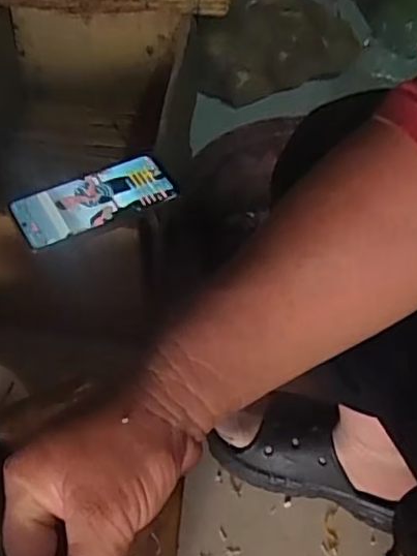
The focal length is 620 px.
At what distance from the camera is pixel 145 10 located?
853 mm

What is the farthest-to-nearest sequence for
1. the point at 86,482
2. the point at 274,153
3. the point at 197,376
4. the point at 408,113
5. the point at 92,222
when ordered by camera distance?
the point at 274,153
the point at 92,222
the point at 408,113
the point at 197,376
the point at 86,482

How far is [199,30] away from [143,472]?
2.753 ft

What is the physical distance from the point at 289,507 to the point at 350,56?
76.5cm

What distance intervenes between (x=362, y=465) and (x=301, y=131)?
1.200ft

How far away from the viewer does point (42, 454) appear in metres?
0.26

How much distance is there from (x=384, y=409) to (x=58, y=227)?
33.6 cm

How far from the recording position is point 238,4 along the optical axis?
1.00 metres

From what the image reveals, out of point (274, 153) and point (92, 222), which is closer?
point (92, 222)

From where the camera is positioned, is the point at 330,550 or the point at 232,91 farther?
the point at 232,91

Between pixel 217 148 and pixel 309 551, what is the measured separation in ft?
1.72

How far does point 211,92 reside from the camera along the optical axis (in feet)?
3.51

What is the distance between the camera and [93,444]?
25.0 centimetres

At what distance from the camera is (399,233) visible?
293mm

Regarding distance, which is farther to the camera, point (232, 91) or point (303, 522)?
point (232, 91)

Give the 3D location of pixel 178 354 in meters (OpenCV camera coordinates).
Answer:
(-0.014, 0.035, 0.272)

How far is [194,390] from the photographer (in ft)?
0.89

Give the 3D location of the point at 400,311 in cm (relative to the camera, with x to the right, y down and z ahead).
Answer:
(9.7, 1.8, 32.4)

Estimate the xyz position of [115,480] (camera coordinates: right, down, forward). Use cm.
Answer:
(-3.8, 8.4, 24.5)

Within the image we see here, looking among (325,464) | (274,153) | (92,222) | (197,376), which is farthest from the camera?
(274,153)

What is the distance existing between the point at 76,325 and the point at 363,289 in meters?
0.54

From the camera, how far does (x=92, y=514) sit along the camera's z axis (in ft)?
0.79

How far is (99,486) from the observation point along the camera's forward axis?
0.24 metres
